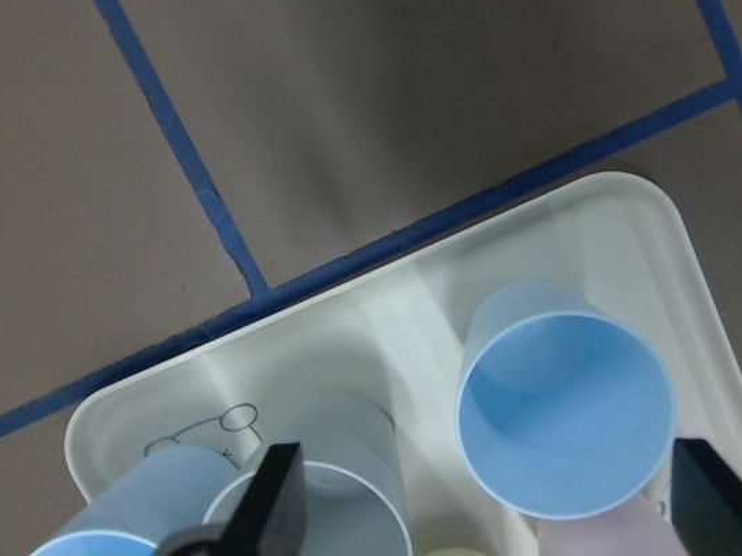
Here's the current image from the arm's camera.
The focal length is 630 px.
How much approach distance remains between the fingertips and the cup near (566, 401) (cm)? Roughly 9.7 centimetres ahead of the tips.
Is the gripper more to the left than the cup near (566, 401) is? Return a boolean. true
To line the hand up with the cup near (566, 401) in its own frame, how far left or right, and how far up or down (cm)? Shift 4.1 centimetres right and 2.3 centimetres down.
